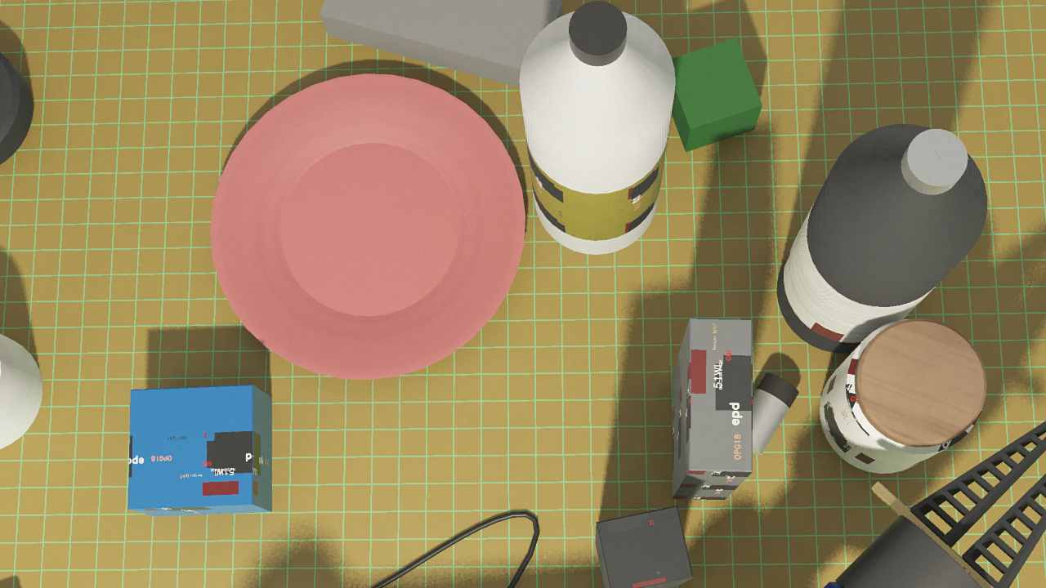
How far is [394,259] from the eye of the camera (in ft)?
3.600

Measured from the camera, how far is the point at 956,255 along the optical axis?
2.763 ft

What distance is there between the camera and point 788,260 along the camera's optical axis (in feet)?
3.347

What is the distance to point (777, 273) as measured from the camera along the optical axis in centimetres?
108.7

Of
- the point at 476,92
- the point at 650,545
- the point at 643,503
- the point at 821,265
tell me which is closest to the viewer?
the point at 650,545

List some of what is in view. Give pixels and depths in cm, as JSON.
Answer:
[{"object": "bottle", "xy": [596, 126], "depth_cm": 85.2}, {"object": "block", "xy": [713, 95], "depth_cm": 106.3}]

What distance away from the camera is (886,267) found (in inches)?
33.21

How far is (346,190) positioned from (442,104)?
91 mm

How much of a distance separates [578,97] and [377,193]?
0.303 m

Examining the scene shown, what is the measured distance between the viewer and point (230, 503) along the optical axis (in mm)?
1006

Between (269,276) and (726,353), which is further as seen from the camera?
(269,276)

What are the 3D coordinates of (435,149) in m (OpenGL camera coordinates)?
(-0.062, 0.103, -1.110)

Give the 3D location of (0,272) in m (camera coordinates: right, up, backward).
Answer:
(-0.373, 0.015, -1.112)

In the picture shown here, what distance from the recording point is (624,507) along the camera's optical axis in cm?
105.7

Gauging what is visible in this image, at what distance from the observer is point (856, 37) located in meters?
1.122

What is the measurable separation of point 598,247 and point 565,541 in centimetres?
20.2

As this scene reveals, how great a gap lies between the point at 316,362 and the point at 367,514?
110mm

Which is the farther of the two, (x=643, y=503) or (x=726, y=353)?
(x=643, y=503)
